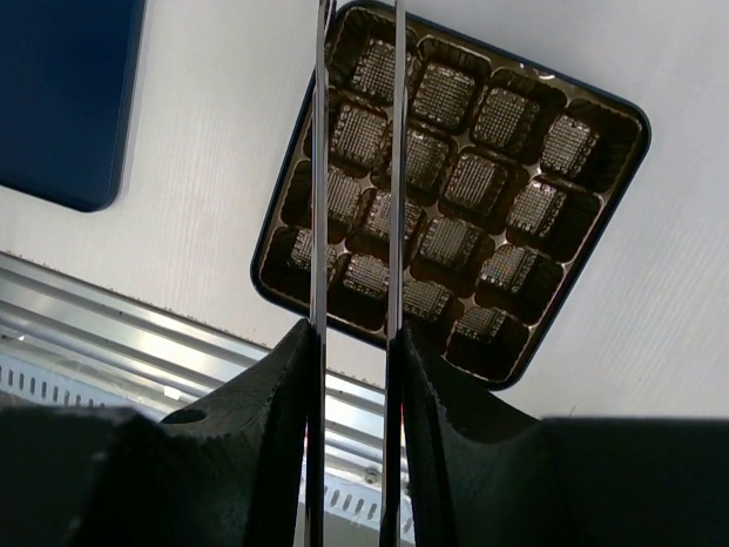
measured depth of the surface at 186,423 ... 0.07 meters
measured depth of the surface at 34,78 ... 0.33 meters
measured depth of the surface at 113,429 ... 0.03 meters
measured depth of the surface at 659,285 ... 0.31 meters
